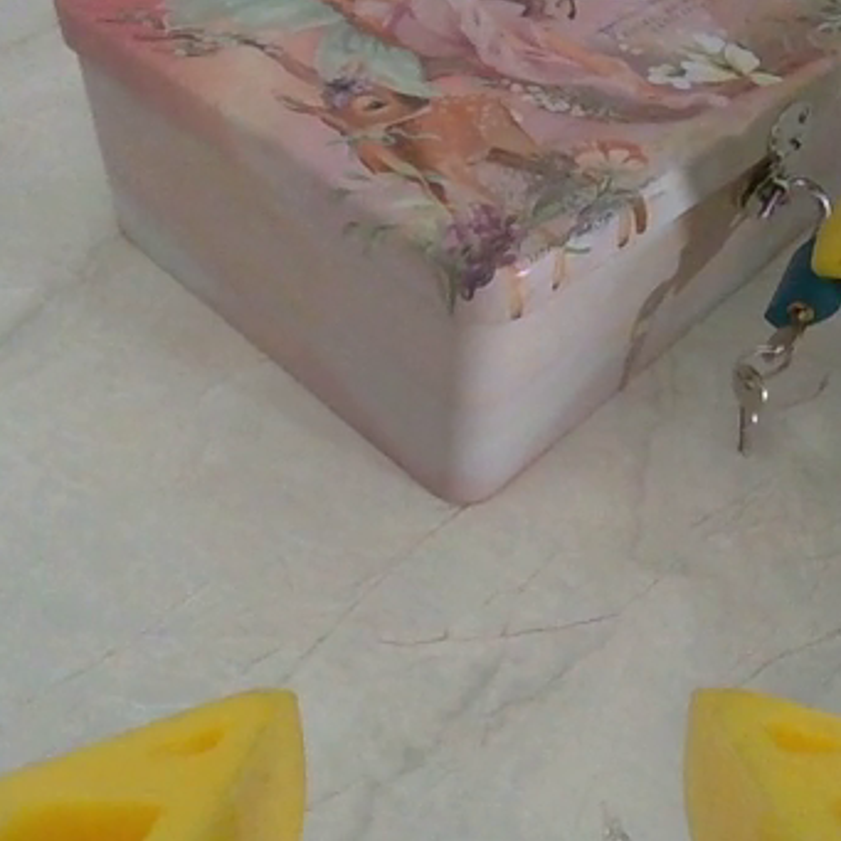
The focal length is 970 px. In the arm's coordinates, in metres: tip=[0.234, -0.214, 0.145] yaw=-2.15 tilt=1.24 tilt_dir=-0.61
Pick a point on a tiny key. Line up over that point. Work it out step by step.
Tiny key: at (753, 393)
Going straight down, the gripper lands: below the picture
Error right in the picture ~ 0.093 m
Error up in the picture ~ 0.165 m
Picture right, in the arm's axes = (cos(yaw), sin(yaw)) = (cos(-2.15), sin(-2.15)) = (-0.547, -0.837)
Picture up, in the arm's axes = (-sin(yaw), cos(yaw)) = (0.837, -0.547)
Move = error right * picture right + error up * picture up = 0.093 * (-0.547, -0.837) + 0.165 * (0.837, -0.547) = (0.087, -0.168) m
Goal = tip + move = (0.234, -0.214) + (0.087, -0.168) = (0.321, -0.382) m
Length of the move = sqrt(0.087**2 + (-0.168)**2) = 0.189 m
Lined up before moving (within 0.02 m)? 0.189 >= 0.02, so no
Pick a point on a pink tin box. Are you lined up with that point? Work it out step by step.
Pink tin box: at (452, 102)
Going straight down, the gripper lands: below the picture
Error right in the picture ~ -0.006 m
Error up in the picture ~ 0.188 m
Picture right, in the arm's axes = (cos(yaw), sin(yaw)) = (cos(-2.15), sin(-2.15)) = (-0.547, -0.837)
Picture up, in the arm's axes = (-sin(yaw), cos(yaw)) = (0.837, -0.547)
Move = error right * picture right + error up * picture up = -0.006 * (-0.547, -0.837) + 0.188 * (0.837, -0.547) = (0.161, -0.098) m
Goal = tip + move = (0.234, -0.214) + (0.161, -0.098) = (0.395, -0.312) m
Length of the move = sqrt(0.161**2 + (-0.098)**2) = 0.188 m
Lined up (within 0.02 m)? 0.188 >= 0.02, so no
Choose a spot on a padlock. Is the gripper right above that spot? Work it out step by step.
Padlock: at (790, 299)
Going straight down, the gripper lands: below the picture
Error right in the picture ~ 0.091 m
Error up in the picture ~ 0.161 m
Picture right, in the arm's axes = (cos(yaw), sin(yaw)) = (cos(-2.15), sin(-2.15)) = (-0.547, -0.837)
Picture up, in the arm's axes = (-sin(yaw), cos(yaw)) = (0.837, -0.547)
Move = error right * picture right + error up * picture up = 0.091 * (-0.547, -0.837) + 0.161 * (0.837, -0.547) = (0.085, -0.164) m
Goal = tip + move = (0.234, -0.214) + (0.085, -0.164) = (0.319, -0.378) m
Length of the move = sqrt(0.085**2 + (-0.164)**2) = 0.185 m
Lined up (within 0.02 m)? 0.185 >= 0.02, so no
